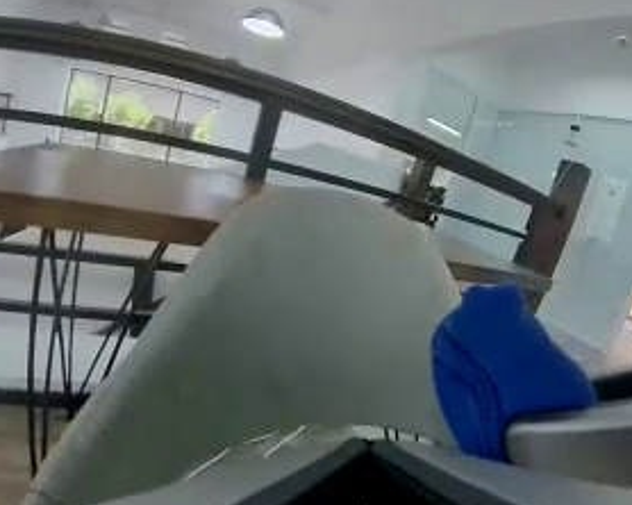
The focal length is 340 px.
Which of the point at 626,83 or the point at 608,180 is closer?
the point at 626,83

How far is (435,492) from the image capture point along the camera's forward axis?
0.218 feet

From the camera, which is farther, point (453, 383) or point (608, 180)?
point (608, 180)

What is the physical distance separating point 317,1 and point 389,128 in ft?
15.29

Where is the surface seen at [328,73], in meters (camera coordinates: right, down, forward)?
(0.129, -2.403, 4.367)

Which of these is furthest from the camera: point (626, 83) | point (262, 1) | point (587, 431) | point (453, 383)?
point (262, 1)

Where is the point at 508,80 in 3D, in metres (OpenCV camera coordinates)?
(2.344, -2.205, 3.682)

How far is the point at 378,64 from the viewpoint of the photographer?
3.72m

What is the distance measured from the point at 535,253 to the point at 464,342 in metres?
1.91

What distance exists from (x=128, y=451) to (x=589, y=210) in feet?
13.16

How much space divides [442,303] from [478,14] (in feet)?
9.33

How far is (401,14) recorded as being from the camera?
313.7cm

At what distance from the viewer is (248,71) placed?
2.861 feet

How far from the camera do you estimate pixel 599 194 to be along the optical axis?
9.230 ft

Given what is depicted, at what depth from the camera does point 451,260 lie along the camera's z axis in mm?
463

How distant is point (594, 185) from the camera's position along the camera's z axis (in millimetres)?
2866

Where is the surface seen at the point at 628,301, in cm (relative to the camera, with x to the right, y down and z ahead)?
(289.5, 42.3, 242.1)

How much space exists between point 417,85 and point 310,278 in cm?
395.5

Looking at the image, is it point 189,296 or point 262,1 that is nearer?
point 189,296

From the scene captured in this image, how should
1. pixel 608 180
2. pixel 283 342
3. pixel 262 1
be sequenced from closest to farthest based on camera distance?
pixel 283 342 < pixel 608 180 < pixel 262 1

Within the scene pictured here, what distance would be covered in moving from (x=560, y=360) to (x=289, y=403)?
0.30 meters

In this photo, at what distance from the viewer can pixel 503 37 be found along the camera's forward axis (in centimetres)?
206.7

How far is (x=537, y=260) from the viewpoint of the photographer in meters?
1.67
